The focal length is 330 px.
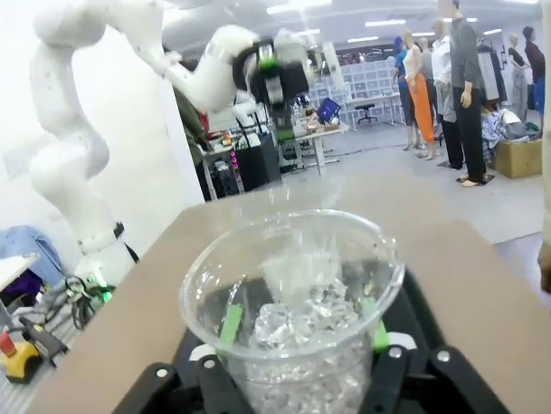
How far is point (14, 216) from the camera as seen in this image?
1946mm

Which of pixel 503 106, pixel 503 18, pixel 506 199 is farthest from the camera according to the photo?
pixel 503 18

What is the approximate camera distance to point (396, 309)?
0.320 meters

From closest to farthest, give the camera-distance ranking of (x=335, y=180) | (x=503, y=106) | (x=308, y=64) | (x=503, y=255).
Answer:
(x=308, y=64), (x=335, y=180), (x=503, y=255), (x=503, y=106)

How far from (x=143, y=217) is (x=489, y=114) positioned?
3638mm

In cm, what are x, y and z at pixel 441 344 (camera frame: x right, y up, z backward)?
(14.5, -11.9, -23.9)

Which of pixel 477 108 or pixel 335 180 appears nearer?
pixel 335 180

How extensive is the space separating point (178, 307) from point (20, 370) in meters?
0.422

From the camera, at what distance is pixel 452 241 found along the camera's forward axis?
41.1 centimetres

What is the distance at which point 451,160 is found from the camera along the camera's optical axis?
328.0 cm

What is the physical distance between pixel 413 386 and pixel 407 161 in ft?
13.682

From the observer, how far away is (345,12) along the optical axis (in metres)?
4.796

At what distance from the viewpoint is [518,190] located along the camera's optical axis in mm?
2384

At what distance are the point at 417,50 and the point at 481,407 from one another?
4401mm

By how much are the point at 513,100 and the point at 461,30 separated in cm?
299.3

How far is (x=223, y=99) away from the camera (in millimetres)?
613

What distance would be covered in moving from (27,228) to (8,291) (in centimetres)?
50.5

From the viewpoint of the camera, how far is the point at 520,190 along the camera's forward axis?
2375 mm

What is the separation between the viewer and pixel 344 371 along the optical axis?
0.098 metres

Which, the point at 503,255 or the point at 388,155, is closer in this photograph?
the point at 503,255

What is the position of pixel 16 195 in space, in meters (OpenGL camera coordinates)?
(-1.938, 0.102, -1.886)

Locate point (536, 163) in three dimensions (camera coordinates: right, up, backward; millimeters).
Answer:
(2661, 465, -2542)
